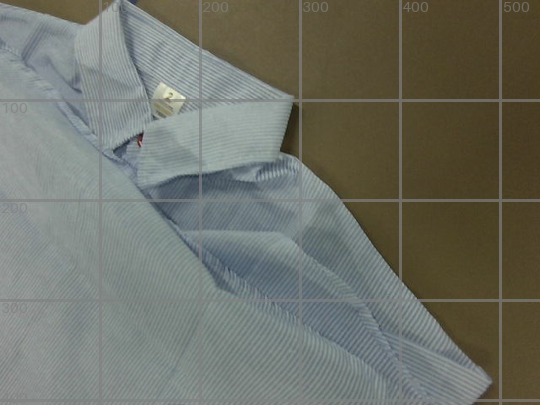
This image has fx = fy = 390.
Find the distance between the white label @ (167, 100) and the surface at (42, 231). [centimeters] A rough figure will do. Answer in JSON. {"answer_cm": 14}
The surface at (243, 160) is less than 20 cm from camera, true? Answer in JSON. {"answer": false}
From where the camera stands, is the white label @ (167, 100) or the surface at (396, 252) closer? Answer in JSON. {"answer": "surface at (396, 252)"}
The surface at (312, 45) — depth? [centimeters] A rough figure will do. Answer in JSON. {"answer_cm": 26}
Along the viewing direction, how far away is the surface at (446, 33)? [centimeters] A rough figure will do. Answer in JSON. {"answer_cm": 24}
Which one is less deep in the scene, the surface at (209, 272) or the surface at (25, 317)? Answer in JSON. {"answer": "surface at (209, 272)"}
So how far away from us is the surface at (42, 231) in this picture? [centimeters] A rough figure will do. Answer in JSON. {"answer_cm": 30}
